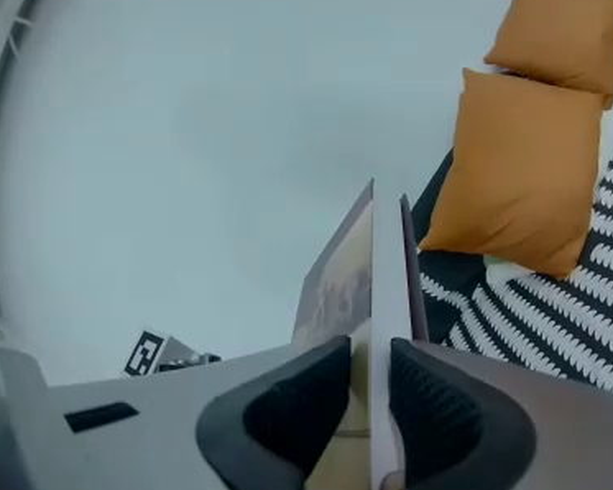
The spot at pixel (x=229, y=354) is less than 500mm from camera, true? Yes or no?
no

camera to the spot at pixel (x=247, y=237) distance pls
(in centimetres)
That's 82.7cm.

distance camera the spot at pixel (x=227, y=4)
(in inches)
23.3in.

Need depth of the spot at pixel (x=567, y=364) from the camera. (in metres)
0.284m or so.

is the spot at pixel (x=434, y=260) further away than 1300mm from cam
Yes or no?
no

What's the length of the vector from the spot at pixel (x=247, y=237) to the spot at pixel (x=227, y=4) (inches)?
About 29.5in, straight-line.

